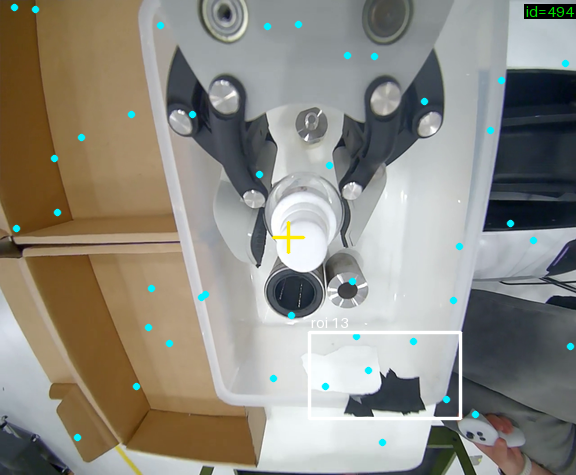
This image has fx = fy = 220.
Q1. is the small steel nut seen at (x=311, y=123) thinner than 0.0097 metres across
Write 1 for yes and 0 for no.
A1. 0

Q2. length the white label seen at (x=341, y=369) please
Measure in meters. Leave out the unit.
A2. 0.07

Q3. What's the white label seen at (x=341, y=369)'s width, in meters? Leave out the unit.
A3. 0.05

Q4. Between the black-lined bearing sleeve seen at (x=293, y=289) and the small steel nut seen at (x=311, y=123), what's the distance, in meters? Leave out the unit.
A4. 0.14

